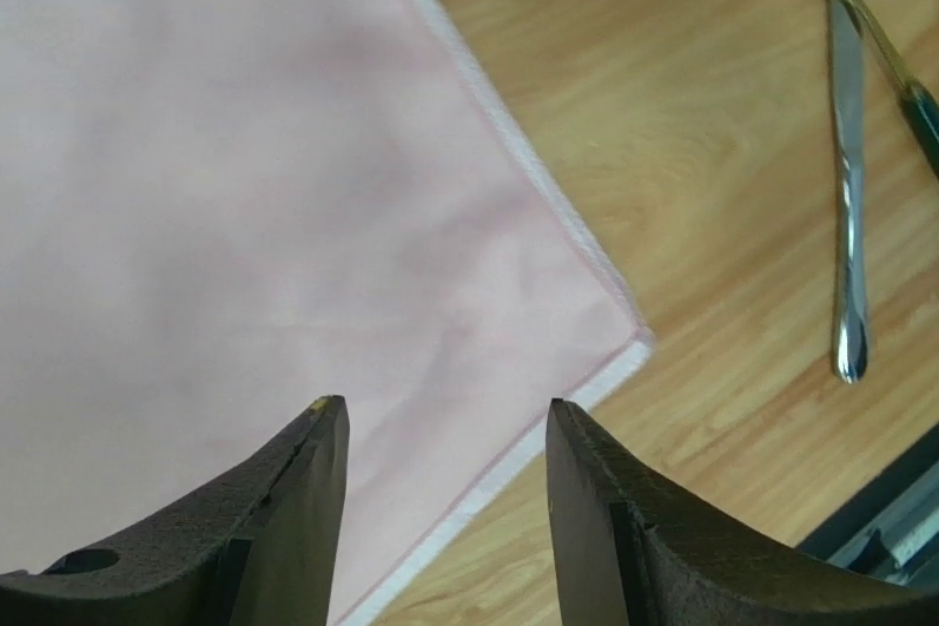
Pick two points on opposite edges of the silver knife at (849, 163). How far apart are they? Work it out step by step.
True span ≈ 15.4 cm
Edges: (847, 9), (852, 382)
Span in pixels = √((852 − 847)² + (382 − 9)²) = 373 px
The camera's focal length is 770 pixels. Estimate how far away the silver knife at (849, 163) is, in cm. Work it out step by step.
Depth = focal length × true span ÷ span in pixels = 770 × 15.4 ÷ 373 = 31.8 cm
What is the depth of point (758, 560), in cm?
7.8
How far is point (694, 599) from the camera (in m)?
0.06
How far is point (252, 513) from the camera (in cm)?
9.0
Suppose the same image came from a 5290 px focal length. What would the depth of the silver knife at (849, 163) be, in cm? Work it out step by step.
Depth = focal length × true span ÷ span in pixels = 5290 × 15.4 ÷ 373 = 218.4 cm
